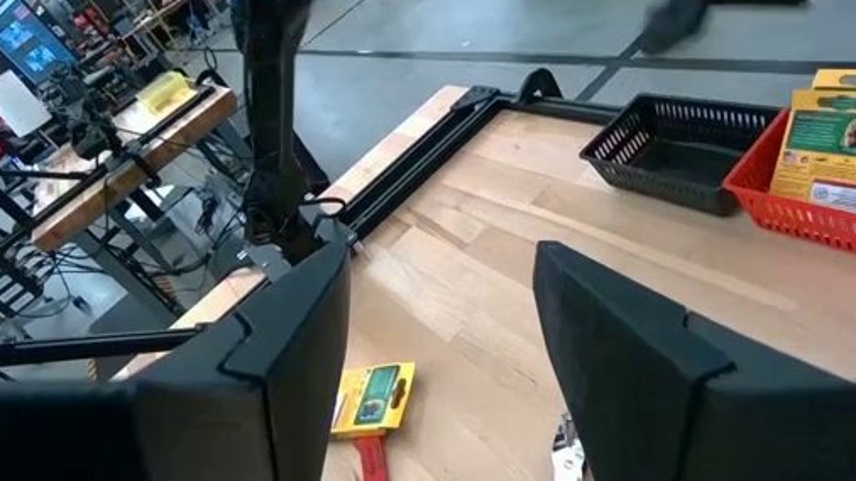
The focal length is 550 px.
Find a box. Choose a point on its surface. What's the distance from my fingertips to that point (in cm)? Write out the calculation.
Where the fingertips would meet: pixel (449, 266), depth ≈ 10.9 cm
Box: pixel (845, 131), depth ≈ 42.1 cm
Ahead = object depth − fingertip depth = 42.1 − 10.9 = 31.2 cm
Right of the fingertips ≈ 33.6 cm
Down from the fingertips ≈ -5.0 cm
Distance = √(ahead² + right² + down²) = √(31.2² + 33.6² + (-5.0)²) = 46.1 cm
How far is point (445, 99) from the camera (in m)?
0.969
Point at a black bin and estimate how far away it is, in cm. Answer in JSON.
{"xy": [663, 153], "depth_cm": 59.8}
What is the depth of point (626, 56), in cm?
255.1
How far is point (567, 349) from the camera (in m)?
0.090
